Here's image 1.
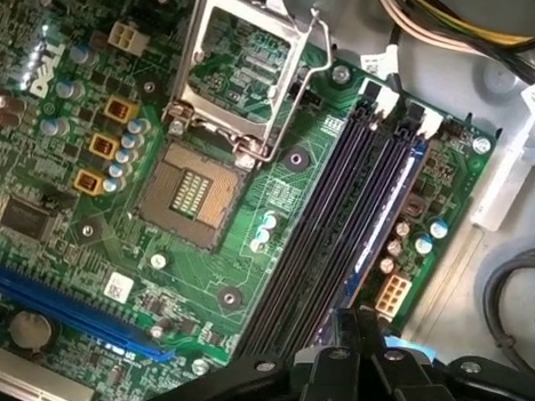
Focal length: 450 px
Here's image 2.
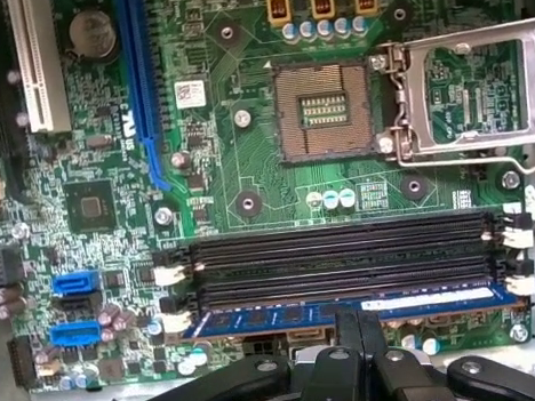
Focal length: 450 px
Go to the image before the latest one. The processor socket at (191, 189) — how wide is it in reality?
0.040 m

